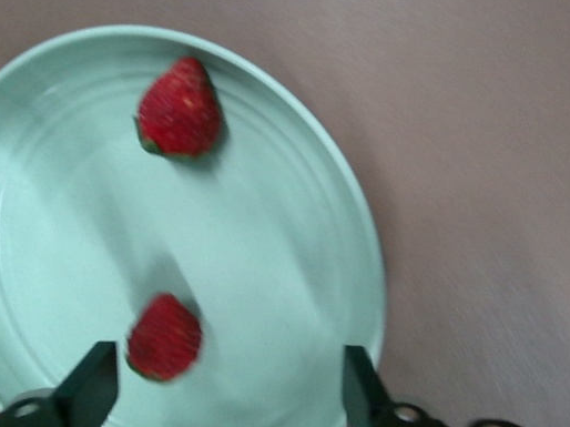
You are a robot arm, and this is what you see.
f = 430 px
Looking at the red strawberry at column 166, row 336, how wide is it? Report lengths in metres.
~0.028 metres.
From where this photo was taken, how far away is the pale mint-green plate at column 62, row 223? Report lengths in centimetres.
~20.0 centimetres.
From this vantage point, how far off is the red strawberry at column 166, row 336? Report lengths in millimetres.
~176 millimetres.
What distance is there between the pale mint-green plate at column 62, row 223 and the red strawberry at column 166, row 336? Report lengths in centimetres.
~7.4 centimetres.
